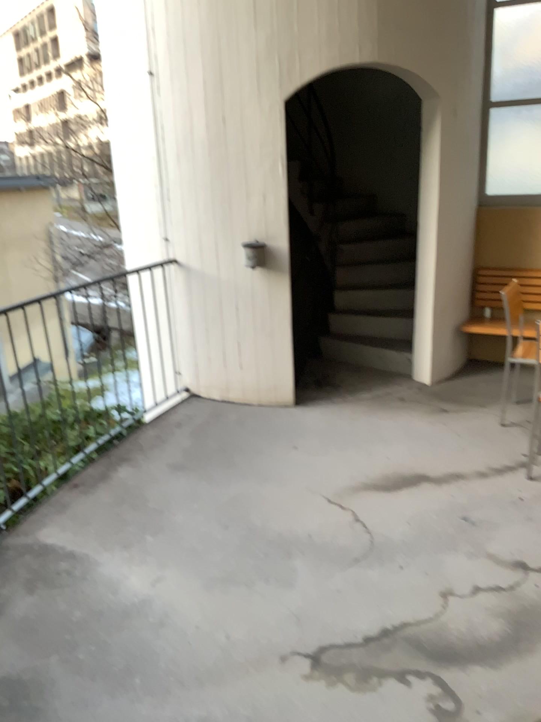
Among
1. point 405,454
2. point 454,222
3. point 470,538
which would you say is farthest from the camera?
point 454,222

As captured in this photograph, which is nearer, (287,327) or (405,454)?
(405,454)

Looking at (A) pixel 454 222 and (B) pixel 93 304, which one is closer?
(B) pixel 93 304

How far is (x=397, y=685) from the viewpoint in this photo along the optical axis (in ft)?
6.31

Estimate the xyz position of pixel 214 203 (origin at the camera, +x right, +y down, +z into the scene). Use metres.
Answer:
(-0.36, -0.99, 3.97)

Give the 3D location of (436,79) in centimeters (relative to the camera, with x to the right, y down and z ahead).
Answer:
(111, -181, 400)

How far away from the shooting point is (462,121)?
4.34m

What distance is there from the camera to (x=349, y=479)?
321 cm

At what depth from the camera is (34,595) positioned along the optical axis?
2408 millimetres

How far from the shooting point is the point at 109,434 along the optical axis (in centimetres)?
376

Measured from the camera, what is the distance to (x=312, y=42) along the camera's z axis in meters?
3.60

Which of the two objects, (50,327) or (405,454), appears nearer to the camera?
(50,327)

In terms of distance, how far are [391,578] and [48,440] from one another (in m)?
1.96

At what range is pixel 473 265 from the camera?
4816 millimetres

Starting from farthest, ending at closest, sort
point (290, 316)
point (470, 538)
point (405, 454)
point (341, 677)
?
point (290, 316), point (405, 454), point (470, 538), point (341, 677)

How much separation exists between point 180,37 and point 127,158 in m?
0.97

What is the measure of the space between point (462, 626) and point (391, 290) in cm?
295

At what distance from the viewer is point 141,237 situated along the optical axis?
4.39 m

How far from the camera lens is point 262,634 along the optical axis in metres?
2.15

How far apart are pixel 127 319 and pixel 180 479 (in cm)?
115

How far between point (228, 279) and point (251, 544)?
6.48 ft

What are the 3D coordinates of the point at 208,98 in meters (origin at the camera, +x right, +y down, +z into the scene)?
(-0.38, -1.59, 3.79)

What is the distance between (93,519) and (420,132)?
3.20 meters
